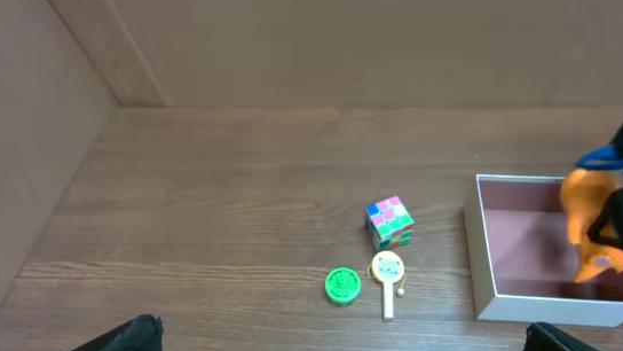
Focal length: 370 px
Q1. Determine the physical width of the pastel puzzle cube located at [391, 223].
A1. 6.6 centimeters

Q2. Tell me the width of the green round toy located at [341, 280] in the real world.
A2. 5.4 centimeters

